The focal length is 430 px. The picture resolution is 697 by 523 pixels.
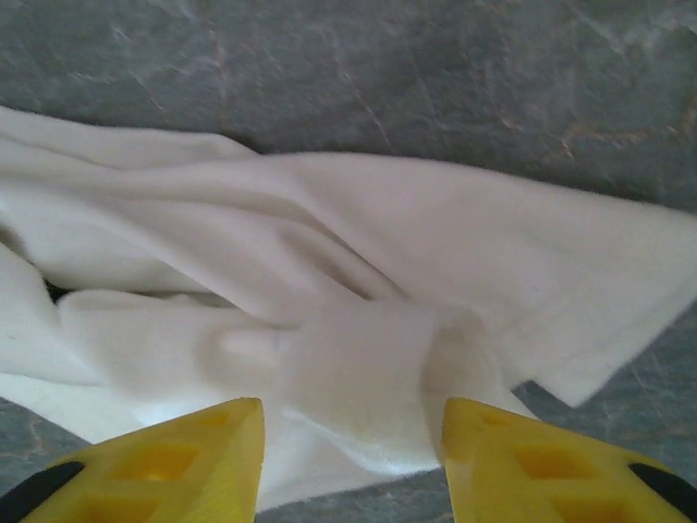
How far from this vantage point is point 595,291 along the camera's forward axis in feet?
0.420

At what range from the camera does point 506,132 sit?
0.413ft

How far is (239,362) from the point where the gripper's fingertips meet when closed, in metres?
0.058

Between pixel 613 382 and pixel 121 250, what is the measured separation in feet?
0.591

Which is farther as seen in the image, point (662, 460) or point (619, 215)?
point (662, 460)

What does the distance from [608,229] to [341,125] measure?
0.085 m

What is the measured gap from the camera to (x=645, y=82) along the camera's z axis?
0.114 meters

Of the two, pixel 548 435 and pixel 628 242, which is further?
pixel 628 242

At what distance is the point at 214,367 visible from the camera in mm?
136

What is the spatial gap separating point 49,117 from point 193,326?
93 millimetres

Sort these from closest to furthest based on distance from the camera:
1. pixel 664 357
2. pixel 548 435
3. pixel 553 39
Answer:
pixel 548 435, pixel 553 39, pixel 664 357

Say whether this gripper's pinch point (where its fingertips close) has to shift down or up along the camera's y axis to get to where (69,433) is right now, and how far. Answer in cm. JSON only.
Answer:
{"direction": "down", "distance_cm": 5.7}

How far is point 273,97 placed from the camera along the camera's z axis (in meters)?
0.134

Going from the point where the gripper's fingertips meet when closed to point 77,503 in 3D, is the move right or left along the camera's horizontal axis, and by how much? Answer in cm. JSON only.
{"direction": "left", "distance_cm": 3.7}

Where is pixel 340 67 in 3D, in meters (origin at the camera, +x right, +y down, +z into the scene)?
(-0.004, -0.057, 0.127)

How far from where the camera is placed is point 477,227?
0.427 feet

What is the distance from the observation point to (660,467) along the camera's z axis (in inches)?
2.49

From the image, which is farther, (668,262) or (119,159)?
(119,159)

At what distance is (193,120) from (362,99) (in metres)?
0.058

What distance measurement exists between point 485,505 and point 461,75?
0.107 meters

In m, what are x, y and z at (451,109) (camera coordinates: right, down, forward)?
(0.029, -0.044, 0.126)

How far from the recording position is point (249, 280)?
138 millimetres

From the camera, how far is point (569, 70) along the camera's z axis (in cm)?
11.7

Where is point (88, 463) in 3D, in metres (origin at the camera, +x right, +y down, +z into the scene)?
(-0.040, 0.031, 0.064)

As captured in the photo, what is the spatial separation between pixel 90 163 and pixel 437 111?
12.4 centimetres

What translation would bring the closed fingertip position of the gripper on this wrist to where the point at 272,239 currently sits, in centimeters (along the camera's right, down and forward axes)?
(-2.6, -4.1, 4.3)

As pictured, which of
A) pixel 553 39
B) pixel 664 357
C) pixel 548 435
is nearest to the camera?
pixel 548 435
